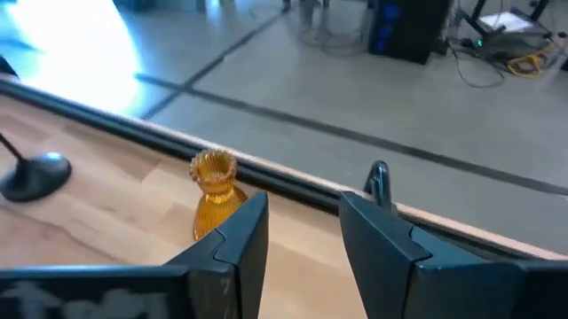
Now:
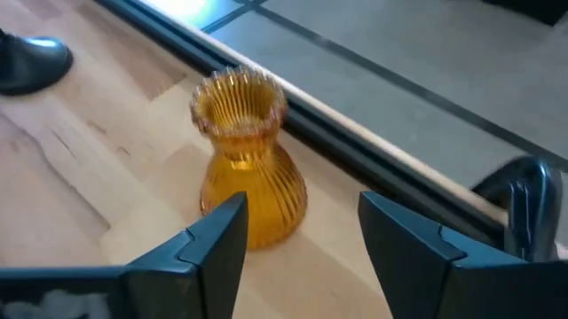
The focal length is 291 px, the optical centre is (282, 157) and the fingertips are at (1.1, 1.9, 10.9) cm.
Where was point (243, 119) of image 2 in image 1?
[215, 174]
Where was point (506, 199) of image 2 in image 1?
[371, 189]
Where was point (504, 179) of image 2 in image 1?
[370, 179]
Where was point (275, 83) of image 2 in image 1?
[229, 153]
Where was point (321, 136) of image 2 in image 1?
[262, 178]
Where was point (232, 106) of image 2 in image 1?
[208, 168]
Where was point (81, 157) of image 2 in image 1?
[101, 230]
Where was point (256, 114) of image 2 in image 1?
[221, 171]
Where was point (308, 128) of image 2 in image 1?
[253, 176]
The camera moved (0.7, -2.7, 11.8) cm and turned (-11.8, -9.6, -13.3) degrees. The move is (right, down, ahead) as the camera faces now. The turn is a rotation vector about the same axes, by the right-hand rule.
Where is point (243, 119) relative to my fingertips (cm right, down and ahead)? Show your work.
Same point in image 1: (215, 174)
Lens distortion: small
Corrected for the turn = (215, 174) rotated by (11.8, 9.6, 13.3) degrees = (269, 104)
Shift in x = 269 - 243 = 26 px
Pixels from centre = 269 - 282 = -13 px
Depth = (focal length * move right - pixels from centre * move ahead) / shift = (291 * 0.7 - (-13) * 11.8) / 26 = (203.7 - (-153.4)) / 26 = 357.1 / 26 = 13.7 cm
Right of the camera = (x - centre x) * depth / focal length = (243 - 282) * 13.7 / 291 = -1.8 cm
Down from the camera = (y - centre y) * depth / focal length = (119 - 157) * 13.7 / 291 = -1.8 cm
From the fingertips = (right, down, depth) - fingertips = (-1.8, -1.8, 13.7) - (1.1, 1.9, 10.9) = (-2.9, -3.7, 2.8) cm
Between the fingers? no
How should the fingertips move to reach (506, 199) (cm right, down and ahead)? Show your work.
Same point in image 1: (371, 189)
Lens distortion: small
Corrected for the turn = (371, 189) rotated by (11.8, 9.6, 13.3) degrees = (423, 156)
Shift in x = 423 - 506 = -83 px
Pixels from centre = 423 - 282 = 141 px
Depth = (focal length * move right - pixels from centre * move ahead) / shift = (291 * 0.7 - 141 * 11.8) / (-83) = (203.7 - 1663.8) / (-83) = -1460.1 / (-83) = 17.6 cm
Right of the camera ≈ 13.7 cm
Down from the camera ≈ 2.6 cm
From the fingertips = (right, down, depth) - fingertips = (13.7, 2.6, 17.6) - (1.1, 1.9, 10.9) = (12.6, 0.7, 6.7) cm
Between the fingers? no
